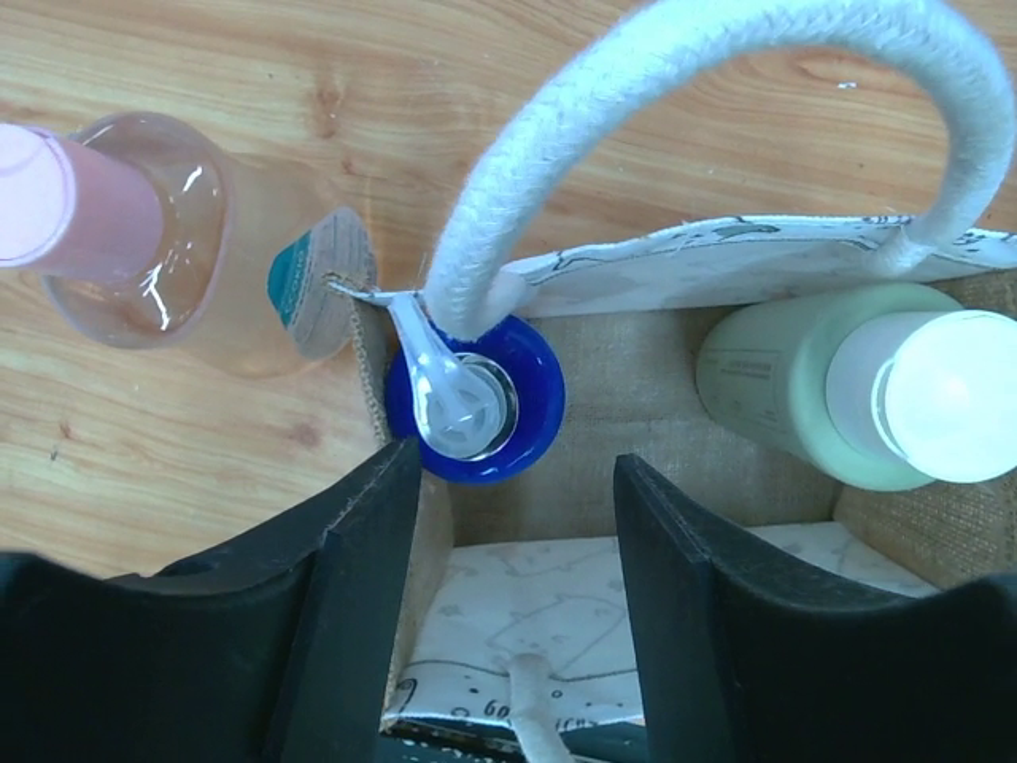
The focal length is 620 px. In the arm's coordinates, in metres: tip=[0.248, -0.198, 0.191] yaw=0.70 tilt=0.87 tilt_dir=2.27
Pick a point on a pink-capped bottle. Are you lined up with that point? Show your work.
Pink-capped bottle: pixel (164, 239)
Going straight down, the gripper lands at: (515, 452)
Offset right in the picture ≈ -0.088 m
Offset up in the picture ≈ 0.053 m
Picture right, in the arm's axes = (cos(yaw), sin(yaw)) = (cos(0.70), sin(0.70)) = (0.765, 0.644)
Picture up, in the arm's axes = (-sin(yaw), cos(yaw)) = (-0.644, 0.765)
Move = offset right × picture right + offset up × picture up = -0.088 × (0.765, 0.644) + 0.053 × (-0.644, 0.765) = (-0.101, -0.016) m
New position = tip + move = (0.248, -0.198) + (-0.101, -0.016) = (0.147, -0.214) m
Length of the move = √((-0.101)² + (-0.016)²) = 0.102 m
Lined up (within 0.02 m)? 0.102 ≥ 0.02, so no
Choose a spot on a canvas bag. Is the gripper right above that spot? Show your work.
Canvas bag: pixel (514, 579)
Going straight down, the gripper lands at: (515, 452)
Offset right in the picture ≈ 0.000 m
Offset up in the picture ≈ -0.068 m
Picture right, in the arm's axes = (cos(yaw), sin(yaw)) = (cos(0.70), sin(0.70)) = (0.765, 0.644)
Picture up, in the arm's axes = (-sin(yaw), cos(yaw)) = (-0.644, 0.765)
Move = offset right × picture right + offset up × picture up = 0.000 × (0.765, 0.644) + (-0.068) × (-0.644, 0.765) = (0.044, -0.052) m
New position = tip + move = (0.248, -0.198) + (0.044, -0.052) = (0.292, -0.250) m
Length of the move = √(0.044² + (-0.052)²) = 0.068 m
Lined up (within 0.02 m)? 0.068 ≥ 0.02, so no
